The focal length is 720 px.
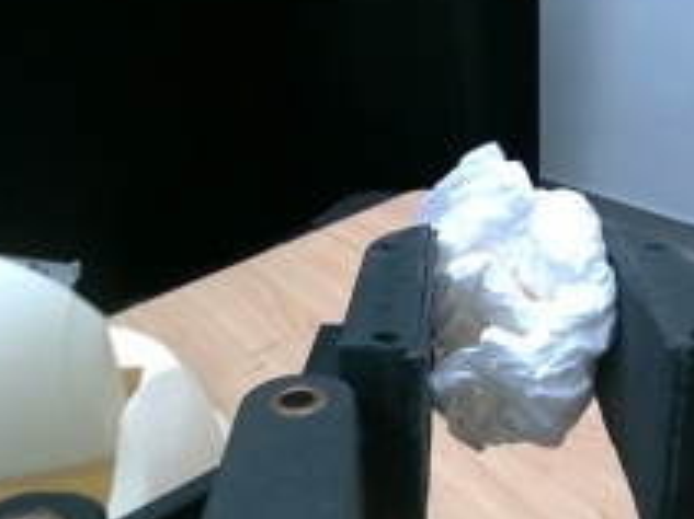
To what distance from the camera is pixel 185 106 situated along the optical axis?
54.92 inches

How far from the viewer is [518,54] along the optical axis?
5.358ft

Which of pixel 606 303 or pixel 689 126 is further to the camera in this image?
pixel 689 126

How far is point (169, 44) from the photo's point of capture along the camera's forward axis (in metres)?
1.350

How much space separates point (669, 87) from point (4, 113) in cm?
130.3

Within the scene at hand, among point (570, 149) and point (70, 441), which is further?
point (570, 149)

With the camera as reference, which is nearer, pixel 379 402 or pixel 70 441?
pixel 379 402

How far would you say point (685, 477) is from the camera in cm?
7.1

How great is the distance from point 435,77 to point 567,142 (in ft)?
1.265

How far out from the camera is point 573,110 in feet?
5.686

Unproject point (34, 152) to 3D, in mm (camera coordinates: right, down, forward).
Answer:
(-508, -178, 1264)

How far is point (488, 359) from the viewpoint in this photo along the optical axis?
8.8cm

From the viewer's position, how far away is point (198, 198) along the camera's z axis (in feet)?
4.806

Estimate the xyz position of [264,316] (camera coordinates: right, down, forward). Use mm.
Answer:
(-65, 47, 607)

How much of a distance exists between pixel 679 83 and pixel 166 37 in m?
1.068

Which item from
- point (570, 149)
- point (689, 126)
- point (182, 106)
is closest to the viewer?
point (182, 106)

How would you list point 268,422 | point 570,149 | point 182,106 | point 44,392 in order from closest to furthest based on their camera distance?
point 268,422 < point 44,392 < point 182,106 < point 570,149

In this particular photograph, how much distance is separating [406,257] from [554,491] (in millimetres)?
337

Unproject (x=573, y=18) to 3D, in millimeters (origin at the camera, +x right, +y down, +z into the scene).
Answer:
(540, -576, 1627)

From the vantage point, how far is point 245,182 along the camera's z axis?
4.970 feet

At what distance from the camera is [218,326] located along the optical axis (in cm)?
60.5

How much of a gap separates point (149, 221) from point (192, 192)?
0.098 m

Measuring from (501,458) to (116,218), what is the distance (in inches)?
43.48
